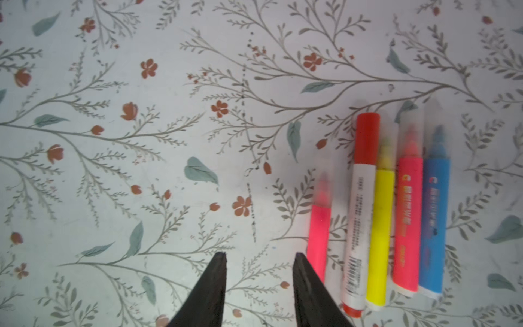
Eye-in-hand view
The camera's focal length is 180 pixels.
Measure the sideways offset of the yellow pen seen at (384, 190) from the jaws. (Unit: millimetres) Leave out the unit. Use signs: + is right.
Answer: +97
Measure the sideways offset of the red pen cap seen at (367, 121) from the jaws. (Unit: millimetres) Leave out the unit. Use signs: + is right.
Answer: +87
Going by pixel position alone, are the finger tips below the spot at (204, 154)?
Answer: yes
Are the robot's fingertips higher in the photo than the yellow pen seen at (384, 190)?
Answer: no
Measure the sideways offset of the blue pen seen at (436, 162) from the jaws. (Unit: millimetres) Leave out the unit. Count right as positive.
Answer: +139
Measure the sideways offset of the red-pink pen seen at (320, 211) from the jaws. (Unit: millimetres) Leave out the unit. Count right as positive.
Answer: +49
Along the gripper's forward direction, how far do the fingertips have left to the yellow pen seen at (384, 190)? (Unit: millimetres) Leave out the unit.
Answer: 53
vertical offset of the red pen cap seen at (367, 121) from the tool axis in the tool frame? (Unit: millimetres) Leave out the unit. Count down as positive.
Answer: -47
